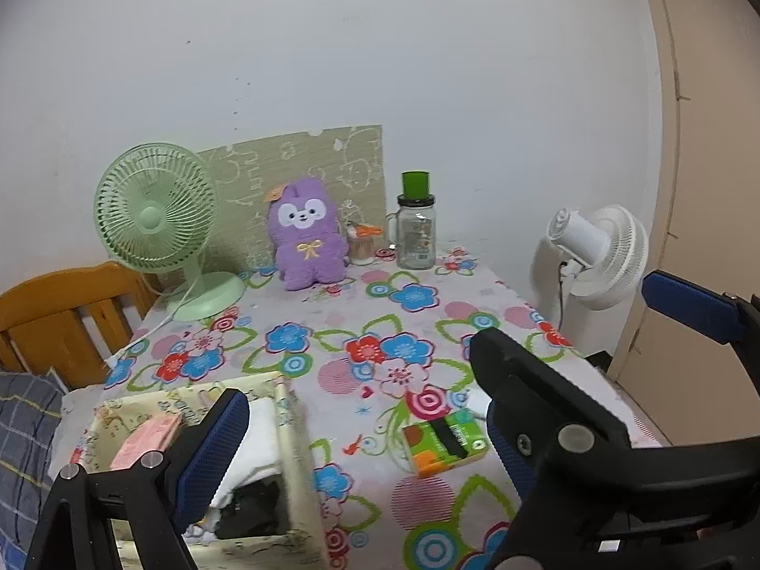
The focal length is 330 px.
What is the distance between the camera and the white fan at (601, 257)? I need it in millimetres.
653mm
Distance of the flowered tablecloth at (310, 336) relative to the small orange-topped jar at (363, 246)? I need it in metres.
0.257m
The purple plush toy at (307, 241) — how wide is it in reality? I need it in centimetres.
12.9cm
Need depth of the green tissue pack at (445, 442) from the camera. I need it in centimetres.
27.5cm
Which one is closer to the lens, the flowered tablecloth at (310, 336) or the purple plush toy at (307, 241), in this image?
The flowered tablecloth
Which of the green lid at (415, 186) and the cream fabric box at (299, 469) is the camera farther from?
The green lid
